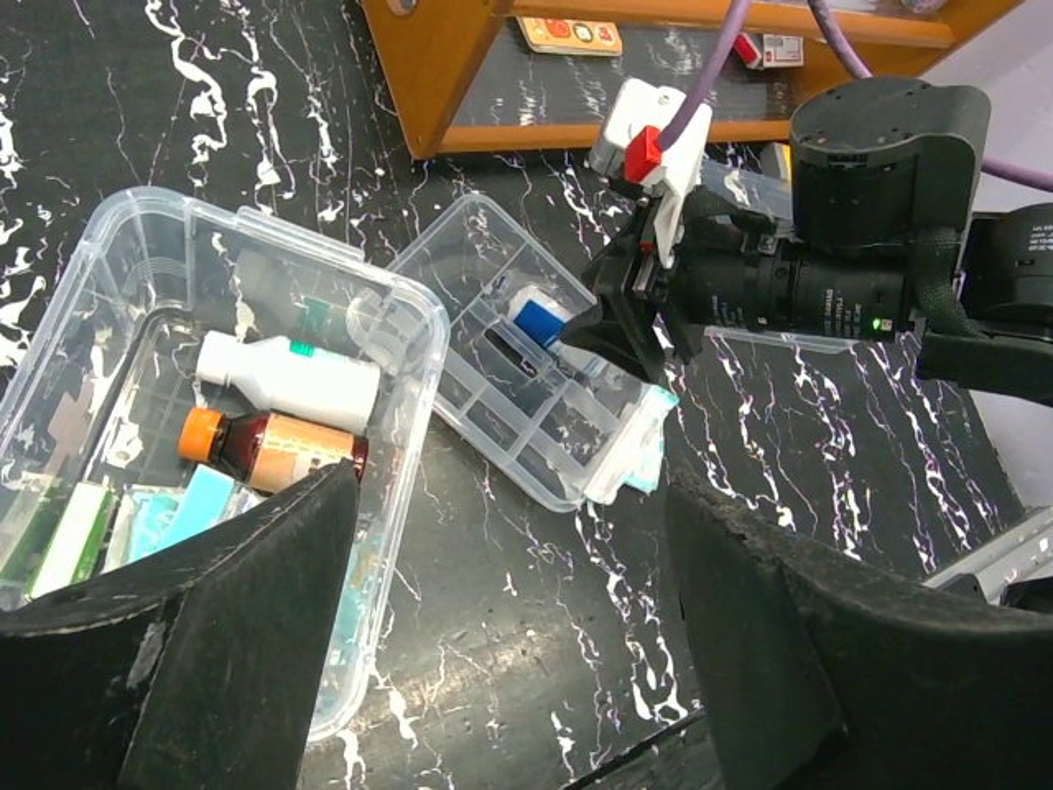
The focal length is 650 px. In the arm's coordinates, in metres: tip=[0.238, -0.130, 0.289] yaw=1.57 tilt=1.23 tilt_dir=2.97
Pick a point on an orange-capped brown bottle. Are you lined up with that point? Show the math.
Orange-capped brown bottle: pixel (269, 451)
Where the gripper would land if it went straight down: (314, 560)
Error right in the image ≈ -0.036 m
Error up in the image ≈ 0.054 m
Image right, in the arm's axes = (cos(yaw), sin(yaw)) = (cos(1.57), sin(1.57)) = (0.001, 1.000)
Image up, in the arm's axes = (-sin(yaw), cos(yaw)) = (-1.000, 0.001)
Move = error right × image right + error up × image up = -0.036 × (0.001, 1.000) + 0.054 × (-1.000, 0.001) = (-0.054, -0.036) m
Goal = tip + move = (0.238, -0.130) + (-0.054, -0.036) = (0.184, -0.166) m
Length of the move = √((-0.054)² + (-0.036)²) = 0.065 m
Lined up (within 0.02 m)? 0.065 ≥ 0.02, so no
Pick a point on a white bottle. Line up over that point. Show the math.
White bottle: pixel (283, 374)
Where the gripper would land if it went straight down: (314, 560)
Error right in the image ≈ -0.033 m
Error up in the image ≈ 0.100 m
Image right, in the arm's axes = (cos(yaw), sin(yaw)) = (cos(1.57), sin(1.57)) = (0.001, 1.000)
Image up, in the arm's axes = (-sin(yaw), cos(yaw)) = (-1.000, 0.001)
Move = error right × image right + error up × image up = -0.033 × (0.001, 1.000) + 0.100 × (-1.000, 0.001) = (-0.100, -0.033) m
Goal = tip + move = (0.238, -0.130) + (-0.100, -0.033) = (0.138, -0.163) m
Length of the move = √((-0.100)² + (-0.033)²) = 0.105 m
Lined up to begin with (within 0.02 m)? 0.105 ≥ 0.02, so no
